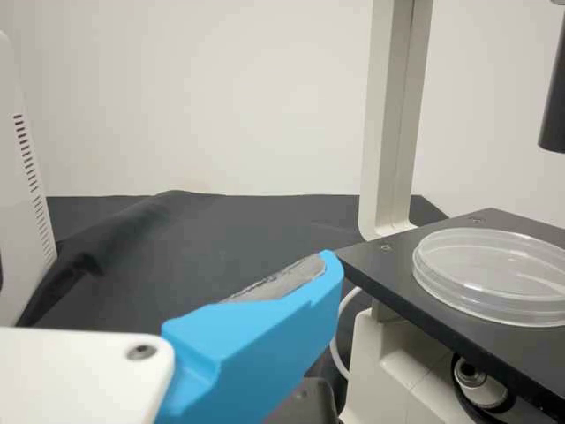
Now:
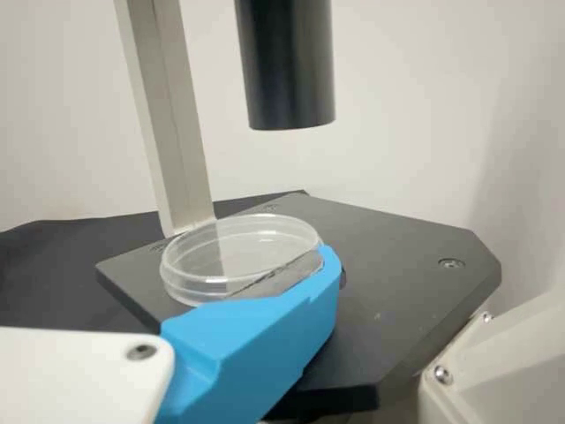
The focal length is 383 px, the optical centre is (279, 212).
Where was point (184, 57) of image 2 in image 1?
[419, 65]
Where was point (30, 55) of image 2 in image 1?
[194, 38]
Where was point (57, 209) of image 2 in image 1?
[190, 182]
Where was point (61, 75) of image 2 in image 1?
[217, 60]
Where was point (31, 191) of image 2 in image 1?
[172, 162]
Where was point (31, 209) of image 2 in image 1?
[169, 178]
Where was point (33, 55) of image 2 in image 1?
[196, 39]
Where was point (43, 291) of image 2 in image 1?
[190, 256]
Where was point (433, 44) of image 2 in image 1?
out of view
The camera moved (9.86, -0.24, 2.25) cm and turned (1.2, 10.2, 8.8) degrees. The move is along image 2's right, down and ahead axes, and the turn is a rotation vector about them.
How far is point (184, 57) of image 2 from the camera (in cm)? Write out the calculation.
Match in image 1: (419, 65)
Lens distortion: small
Corrected for the turn = (419, 65) rotated by (-1.2, -10.2, -8.8) degrees = (323, 66)
Parallax in x = 323 - 184 = 139 px
Pixels from centre = 323 - 279 = 44 px
Depth = (focal length * move right - pixels from centre * move ahead) / parallax = (383 * 9.86 - 44 * 2.25) / 139 = (3776.38 - 99) / 139 = 3677.38 / 139 = 26.5 cm
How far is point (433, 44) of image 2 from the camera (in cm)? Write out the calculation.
Match in image 1: out of view, so can't triangulate
Depth by eye ≈ 32.7 cm
